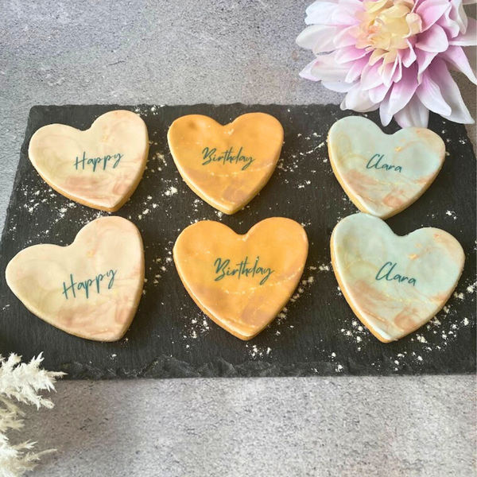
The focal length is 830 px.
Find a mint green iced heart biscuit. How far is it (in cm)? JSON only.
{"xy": [394, 273], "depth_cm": 43.6}
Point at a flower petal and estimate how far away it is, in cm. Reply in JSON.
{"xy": [449, 92], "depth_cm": 46.8}
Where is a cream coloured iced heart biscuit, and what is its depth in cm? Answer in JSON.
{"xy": [83, 279], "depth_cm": 43.5}
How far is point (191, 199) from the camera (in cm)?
46.7
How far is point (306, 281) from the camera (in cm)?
44.4
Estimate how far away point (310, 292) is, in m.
0.441
